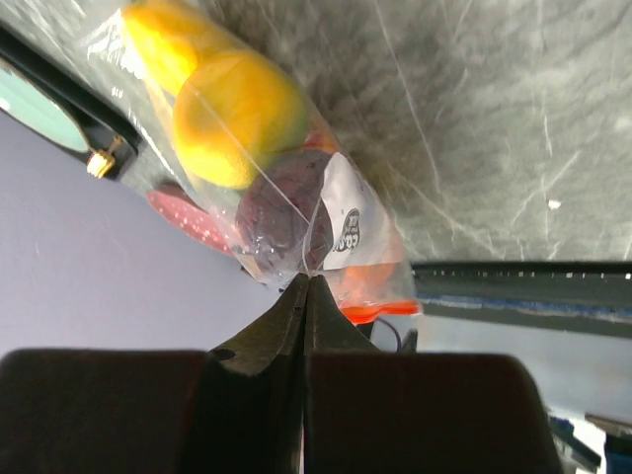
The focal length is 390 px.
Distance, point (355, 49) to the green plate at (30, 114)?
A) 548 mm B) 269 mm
A
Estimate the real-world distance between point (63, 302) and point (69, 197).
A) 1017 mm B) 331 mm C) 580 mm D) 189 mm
D
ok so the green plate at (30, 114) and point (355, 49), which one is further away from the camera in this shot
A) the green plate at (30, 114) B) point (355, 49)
A
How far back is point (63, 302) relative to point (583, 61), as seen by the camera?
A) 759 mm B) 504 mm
B
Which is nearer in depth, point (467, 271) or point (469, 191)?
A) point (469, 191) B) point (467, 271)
A
